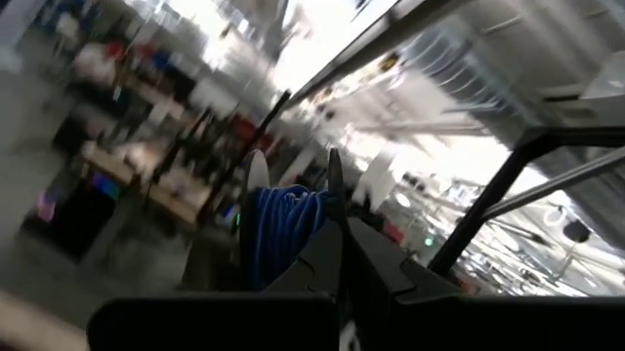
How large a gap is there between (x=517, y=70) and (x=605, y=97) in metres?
1.141

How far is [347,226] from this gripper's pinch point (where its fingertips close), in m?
0.014

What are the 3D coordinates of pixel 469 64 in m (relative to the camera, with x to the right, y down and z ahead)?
(1.207, -0.884, 2.449)

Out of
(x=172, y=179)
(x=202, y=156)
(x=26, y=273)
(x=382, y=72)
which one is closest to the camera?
(x=26, y=273)

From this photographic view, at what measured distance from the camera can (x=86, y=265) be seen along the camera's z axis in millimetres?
2124

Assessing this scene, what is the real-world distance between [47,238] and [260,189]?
2620 mm

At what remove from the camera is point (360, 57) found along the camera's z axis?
2.356 metres

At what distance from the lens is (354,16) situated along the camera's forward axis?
2.555 metres

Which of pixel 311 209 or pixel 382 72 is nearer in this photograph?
pixel 311 209

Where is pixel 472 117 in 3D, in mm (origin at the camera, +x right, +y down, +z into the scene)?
(1444, -555, 2880)

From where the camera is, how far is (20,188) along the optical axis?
7.706ft

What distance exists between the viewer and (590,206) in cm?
289.3

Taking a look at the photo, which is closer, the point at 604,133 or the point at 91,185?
the point at 604,133

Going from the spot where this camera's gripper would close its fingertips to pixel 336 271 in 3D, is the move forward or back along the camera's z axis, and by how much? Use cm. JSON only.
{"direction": "back", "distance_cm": 4.1}

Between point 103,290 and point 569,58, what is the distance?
3399mm

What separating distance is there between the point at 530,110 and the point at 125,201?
3150 millimetres

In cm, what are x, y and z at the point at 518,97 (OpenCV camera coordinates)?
(165.4, -65.9, 254.6)

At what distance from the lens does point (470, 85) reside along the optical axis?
99.77 inches

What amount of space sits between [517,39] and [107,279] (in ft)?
11.171

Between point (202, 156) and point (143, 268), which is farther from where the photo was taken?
point (202, 156)

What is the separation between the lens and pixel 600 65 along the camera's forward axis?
196.0cm

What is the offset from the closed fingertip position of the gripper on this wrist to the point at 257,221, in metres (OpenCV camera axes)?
(-0.032, -0.002, 0.011)

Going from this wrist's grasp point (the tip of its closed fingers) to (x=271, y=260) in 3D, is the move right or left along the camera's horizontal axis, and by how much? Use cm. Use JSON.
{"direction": "left", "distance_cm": 2.6}

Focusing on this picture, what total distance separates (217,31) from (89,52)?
1675 mm

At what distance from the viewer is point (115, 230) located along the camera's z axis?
2.071 metres

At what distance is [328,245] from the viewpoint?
3.21 inches

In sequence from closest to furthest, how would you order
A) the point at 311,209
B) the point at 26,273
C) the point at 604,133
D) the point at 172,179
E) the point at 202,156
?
the point at 311,209 < the point at 604,133 < the point at 26,273 < the point at 172,179 < the point at 202,156
